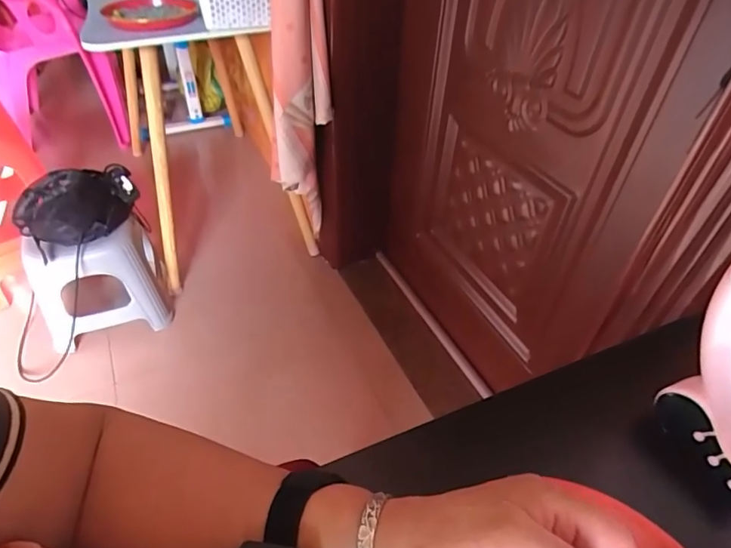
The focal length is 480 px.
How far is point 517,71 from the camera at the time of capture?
0.85 m

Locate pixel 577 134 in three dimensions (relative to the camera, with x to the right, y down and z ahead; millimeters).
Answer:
(339, -223, 781)

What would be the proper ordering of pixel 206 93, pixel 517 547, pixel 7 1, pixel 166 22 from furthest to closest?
pixel 206 93
pixel 7 1
pixel 166 22
pixel 517 547

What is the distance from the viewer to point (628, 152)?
694 millimetres

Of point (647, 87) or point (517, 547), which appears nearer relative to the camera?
point (517, 547)

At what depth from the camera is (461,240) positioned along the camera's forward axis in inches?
45.56

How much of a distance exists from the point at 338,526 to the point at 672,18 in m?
0.67

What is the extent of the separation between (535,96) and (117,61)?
1.54 metres

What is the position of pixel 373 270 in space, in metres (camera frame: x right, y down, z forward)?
(0.027, -0.012, 1.698)

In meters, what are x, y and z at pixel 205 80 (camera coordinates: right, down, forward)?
(-0.693, -0.840, 2.077)

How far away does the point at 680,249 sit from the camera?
0.47 m

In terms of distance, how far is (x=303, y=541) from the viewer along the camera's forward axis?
234mm

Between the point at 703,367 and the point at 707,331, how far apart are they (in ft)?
0.09

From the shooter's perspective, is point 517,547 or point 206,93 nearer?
point 517,547

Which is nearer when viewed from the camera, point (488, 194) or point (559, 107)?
point (559, 107)

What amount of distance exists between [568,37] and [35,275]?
1211 millimetres

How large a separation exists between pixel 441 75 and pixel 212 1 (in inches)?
20.31

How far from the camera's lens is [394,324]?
178.9 cm

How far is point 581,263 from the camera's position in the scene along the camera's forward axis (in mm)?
843

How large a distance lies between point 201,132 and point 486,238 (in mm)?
1563

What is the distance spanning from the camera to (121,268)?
4.003 ft

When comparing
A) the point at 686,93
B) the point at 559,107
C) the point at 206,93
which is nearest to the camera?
the point at 686,93

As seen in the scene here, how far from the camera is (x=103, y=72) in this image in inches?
68.78
